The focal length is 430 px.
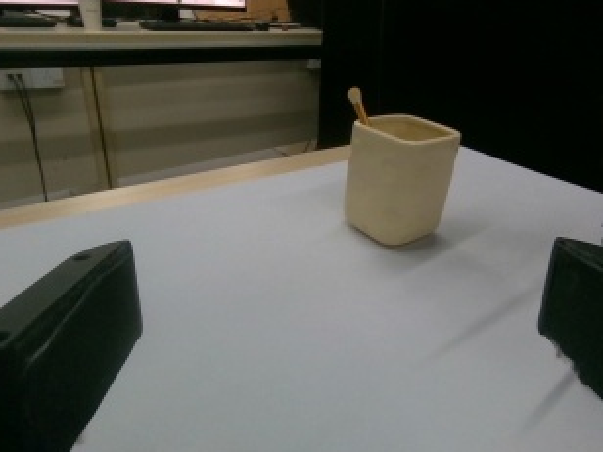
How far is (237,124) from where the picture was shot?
174.4 cm

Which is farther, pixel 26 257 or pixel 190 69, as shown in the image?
pixel 190 69

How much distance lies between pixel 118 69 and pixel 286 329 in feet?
4.47

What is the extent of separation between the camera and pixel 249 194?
0.51 m

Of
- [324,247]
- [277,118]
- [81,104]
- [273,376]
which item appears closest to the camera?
[273,376]

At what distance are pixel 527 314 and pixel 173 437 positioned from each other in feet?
0.93

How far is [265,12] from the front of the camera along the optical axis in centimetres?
197.3

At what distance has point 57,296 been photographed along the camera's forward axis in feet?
0.22

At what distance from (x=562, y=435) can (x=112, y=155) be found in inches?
60.33

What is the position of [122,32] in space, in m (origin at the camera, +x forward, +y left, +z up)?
(1.316, 0.560, 0.606)

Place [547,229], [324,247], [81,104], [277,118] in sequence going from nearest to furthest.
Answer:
1. [324,247]
2. [547,229]
3. [81,104]
4. [277,118]

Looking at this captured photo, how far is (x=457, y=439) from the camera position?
24.1 cm

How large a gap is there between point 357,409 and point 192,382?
0.335 feet

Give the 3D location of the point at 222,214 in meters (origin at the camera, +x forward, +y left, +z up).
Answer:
(0.461, 0.086, 0.013)

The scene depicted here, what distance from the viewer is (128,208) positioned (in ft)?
1.50

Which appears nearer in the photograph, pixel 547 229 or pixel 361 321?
pixel 361 321

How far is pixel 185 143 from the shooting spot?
163.5cm

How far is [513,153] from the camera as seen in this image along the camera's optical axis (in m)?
1.01

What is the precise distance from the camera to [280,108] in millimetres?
1847

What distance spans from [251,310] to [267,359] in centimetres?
5.2

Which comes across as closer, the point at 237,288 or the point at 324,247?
the point at 237,288

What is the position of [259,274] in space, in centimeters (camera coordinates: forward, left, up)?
(36.9, 3.7, -4.2)

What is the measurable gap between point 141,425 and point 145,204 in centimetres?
28.4
